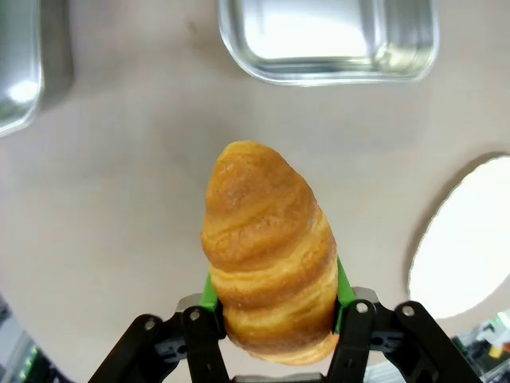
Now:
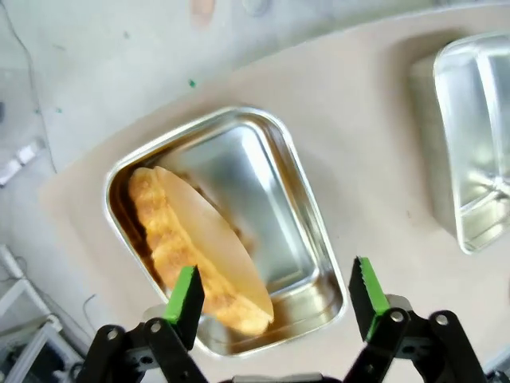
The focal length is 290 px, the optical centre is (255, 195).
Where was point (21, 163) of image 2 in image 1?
out of view
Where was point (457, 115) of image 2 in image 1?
out of view
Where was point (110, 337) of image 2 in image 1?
on the gripper
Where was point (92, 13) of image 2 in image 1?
out of view
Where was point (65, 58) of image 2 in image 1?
out of view
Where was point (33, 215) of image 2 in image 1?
out of view
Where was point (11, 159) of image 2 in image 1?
out of view
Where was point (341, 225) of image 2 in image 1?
[109, 28]
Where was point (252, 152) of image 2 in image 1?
out of view
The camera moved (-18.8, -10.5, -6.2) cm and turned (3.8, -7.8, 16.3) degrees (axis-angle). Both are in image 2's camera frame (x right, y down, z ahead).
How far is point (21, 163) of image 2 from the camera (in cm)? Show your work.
In image 1: out of view, so can't triangulate
Depth ≈ 100.9 cm
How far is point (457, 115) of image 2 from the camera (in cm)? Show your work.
In image 1: out of view, so can't triangulate
Depth ≈ 22.1 cm
